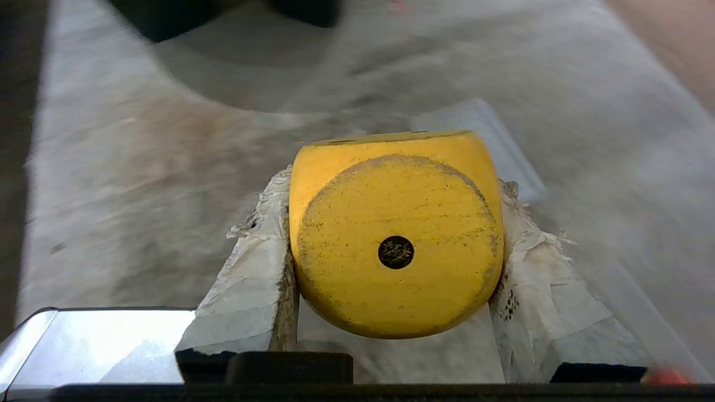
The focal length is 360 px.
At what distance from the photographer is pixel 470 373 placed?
0.610m

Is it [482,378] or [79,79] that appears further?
[79,79]

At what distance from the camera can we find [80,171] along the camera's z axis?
83.2 cm

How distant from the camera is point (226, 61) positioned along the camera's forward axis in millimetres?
949

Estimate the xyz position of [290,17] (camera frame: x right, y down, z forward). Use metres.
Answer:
(-0.188, -0.518, 0.995)

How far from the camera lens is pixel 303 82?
88.9 cm

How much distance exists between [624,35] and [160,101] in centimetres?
117.3

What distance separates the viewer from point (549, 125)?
0.795m

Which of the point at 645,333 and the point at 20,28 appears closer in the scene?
the point at 645,333

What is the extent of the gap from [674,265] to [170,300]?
961mm

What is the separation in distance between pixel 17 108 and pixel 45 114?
0.086 meters

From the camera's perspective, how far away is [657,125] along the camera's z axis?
78.1 centimetres

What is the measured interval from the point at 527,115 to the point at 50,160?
3.672ft

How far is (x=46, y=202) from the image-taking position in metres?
0.804

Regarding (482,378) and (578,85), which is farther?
(578,85)

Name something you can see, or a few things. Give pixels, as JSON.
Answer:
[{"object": "yellow die", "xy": [395, 235]}]

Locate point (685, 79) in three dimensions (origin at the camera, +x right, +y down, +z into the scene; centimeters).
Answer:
(75.9, -29.0, 82.5)

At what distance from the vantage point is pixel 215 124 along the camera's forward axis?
0.857 metres
